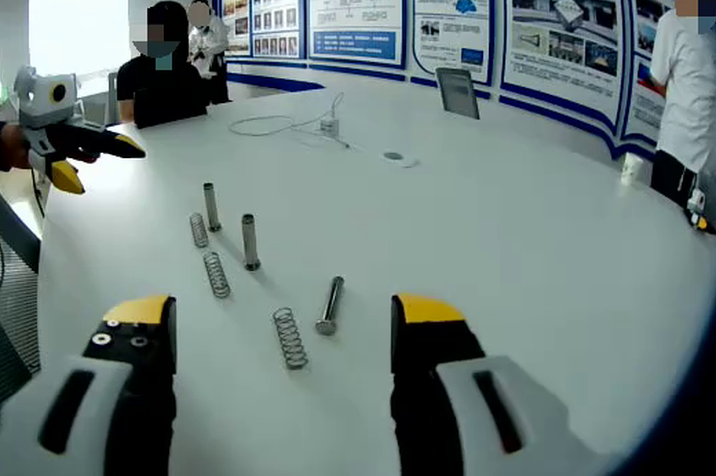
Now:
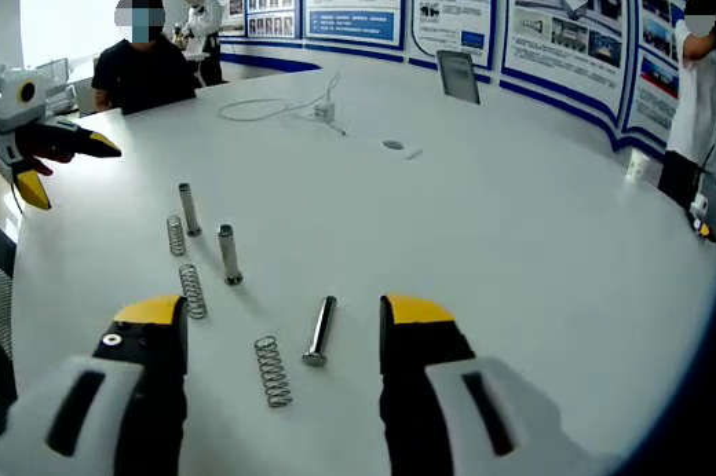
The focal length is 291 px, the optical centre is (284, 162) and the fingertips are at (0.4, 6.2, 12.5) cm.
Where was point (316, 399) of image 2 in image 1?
[327, 364]
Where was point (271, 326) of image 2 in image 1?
[287, 303]
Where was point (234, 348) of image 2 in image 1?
[254, 321]
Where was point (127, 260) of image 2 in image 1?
[152, 252]
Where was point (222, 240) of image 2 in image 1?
[245, 227]
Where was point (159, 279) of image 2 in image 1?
[183, 267]
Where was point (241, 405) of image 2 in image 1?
[259, 370]
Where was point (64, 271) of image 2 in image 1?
[89, 262]
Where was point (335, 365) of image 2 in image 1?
[344, 334]
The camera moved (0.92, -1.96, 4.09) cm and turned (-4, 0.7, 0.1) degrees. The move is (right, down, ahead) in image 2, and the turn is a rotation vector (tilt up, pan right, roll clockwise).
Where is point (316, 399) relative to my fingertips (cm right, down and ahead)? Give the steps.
In image 1: (327, 364)
Lens distortion: too large to triangulate
Estimated depth ~ 13.8 cm
Right of the camera ~ 2.0 cm
Down from the camera ~ 15.1 cm
From the fingertips = (right, down, depth) - fingertips = (2.0, 15.1, 13.8) - (0.4, 6.2, 12.5) = (1.6, 8.9, 1.3) cm
Would the fingertips close on that exact spot? no
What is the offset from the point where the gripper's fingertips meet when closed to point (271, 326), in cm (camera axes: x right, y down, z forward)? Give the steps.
In image 1: (287, 303)
Lens distortion: too large to triangulate
Estimated depth ~ 19.3 cm
Right of the camera ~ -1.0 cm
Down from the camera ~ 12.3 cm
From the fingertips = (right, down, depth) - fingertips = (-1.0, 12.3, 19.3) - (0.4, 6.2, 12.5) = (-1.4, 6.1, 6.8) cm
Would the fingertips close on that exact spot? no
